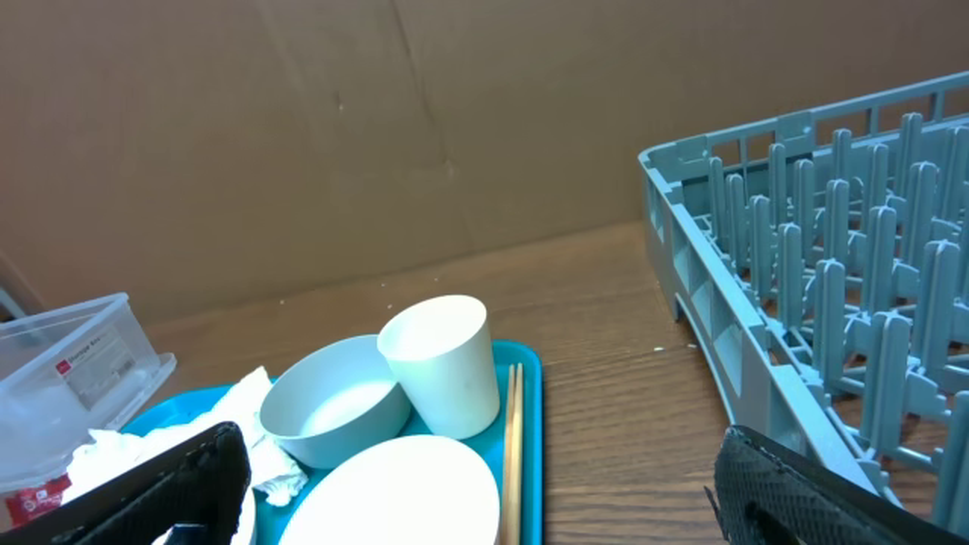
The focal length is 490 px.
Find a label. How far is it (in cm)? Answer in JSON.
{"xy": [96, 365], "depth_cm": 51.2}
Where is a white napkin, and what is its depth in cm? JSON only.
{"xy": [118, 451], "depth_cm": 40.6}
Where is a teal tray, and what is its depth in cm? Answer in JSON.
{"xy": [190, 403], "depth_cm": 49.1}
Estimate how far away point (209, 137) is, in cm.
62.3
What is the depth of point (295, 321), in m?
0.621
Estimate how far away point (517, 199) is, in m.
0.605
